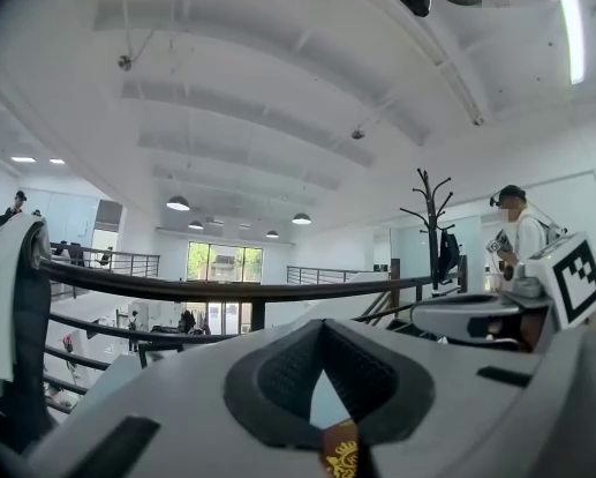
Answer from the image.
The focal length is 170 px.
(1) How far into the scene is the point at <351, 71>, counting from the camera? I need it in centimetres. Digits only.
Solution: 173.7
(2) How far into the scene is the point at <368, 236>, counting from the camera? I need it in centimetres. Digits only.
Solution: 426.3
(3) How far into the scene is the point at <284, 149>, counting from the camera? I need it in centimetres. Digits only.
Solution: 371.0
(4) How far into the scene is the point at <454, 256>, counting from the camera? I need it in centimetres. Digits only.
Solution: 74.7
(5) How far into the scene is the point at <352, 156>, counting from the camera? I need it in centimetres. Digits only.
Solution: 360.1
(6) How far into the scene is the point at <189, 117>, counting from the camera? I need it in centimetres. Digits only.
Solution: 275.9
